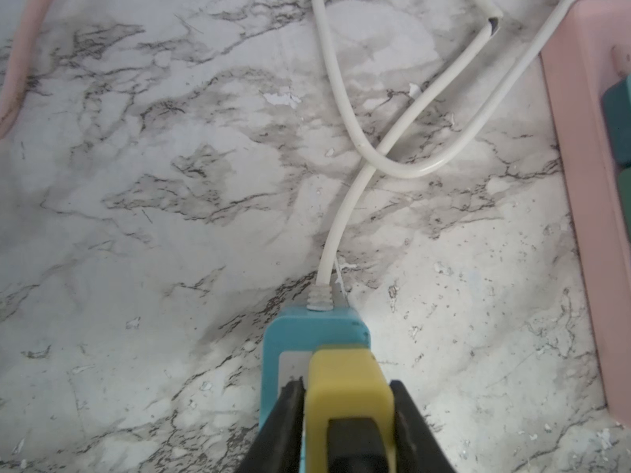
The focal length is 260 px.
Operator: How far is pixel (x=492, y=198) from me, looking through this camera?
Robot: Roughly 6.1 inches
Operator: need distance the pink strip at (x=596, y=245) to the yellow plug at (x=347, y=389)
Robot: Roughly 6.7 inches
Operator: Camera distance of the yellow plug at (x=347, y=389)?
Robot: Roughly 2.9 inches
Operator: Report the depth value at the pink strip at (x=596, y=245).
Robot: Roughly 5.4 inches
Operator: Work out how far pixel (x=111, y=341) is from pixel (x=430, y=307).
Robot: Roughly 7.0 inches
